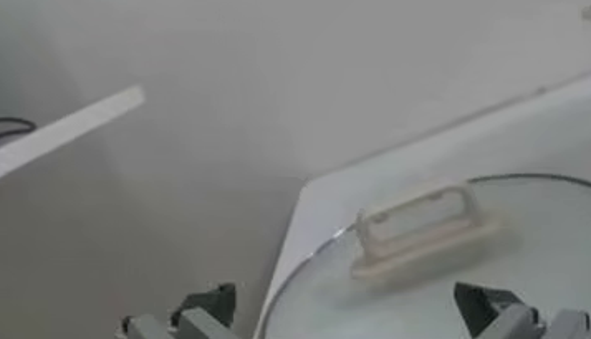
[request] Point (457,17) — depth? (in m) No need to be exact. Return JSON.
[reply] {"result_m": 0.66}
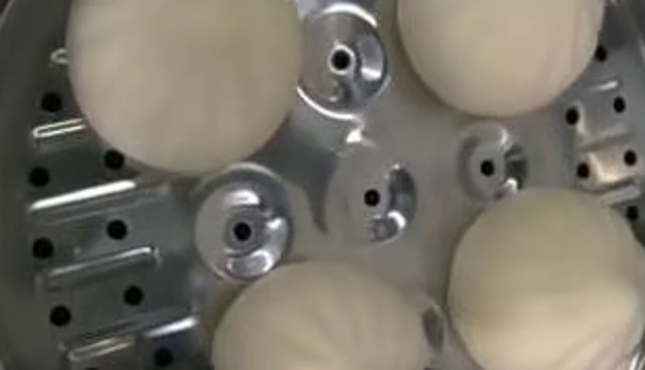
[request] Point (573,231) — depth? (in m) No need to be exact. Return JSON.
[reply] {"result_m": 0.24}
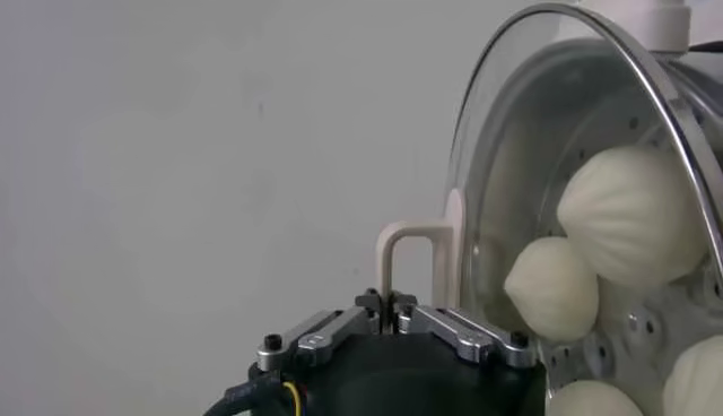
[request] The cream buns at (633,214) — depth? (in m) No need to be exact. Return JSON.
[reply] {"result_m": 0.18}
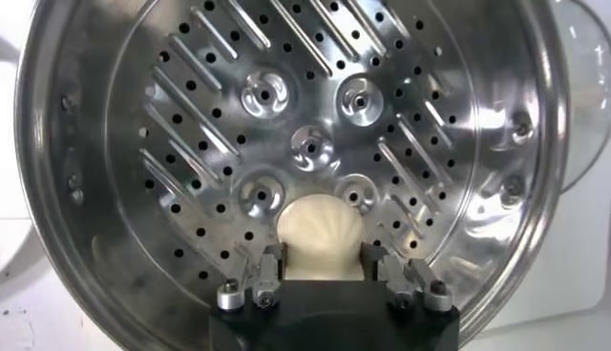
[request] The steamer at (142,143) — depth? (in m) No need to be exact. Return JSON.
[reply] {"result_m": 0.22}
